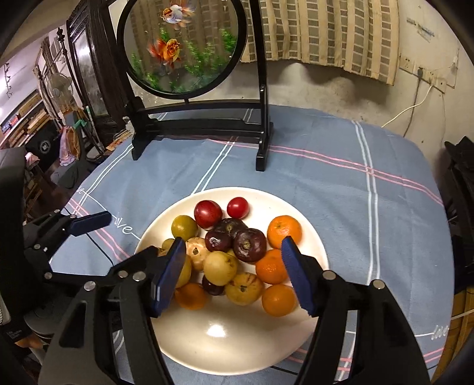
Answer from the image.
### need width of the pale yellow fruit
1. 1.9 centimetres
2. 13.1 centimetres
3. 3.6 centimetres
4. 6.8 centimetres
3. 3.6 centimetres

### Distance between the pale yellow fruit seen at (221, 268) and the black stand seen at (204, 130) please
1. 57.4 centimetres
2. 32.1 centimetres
2. 32.1 centimetres

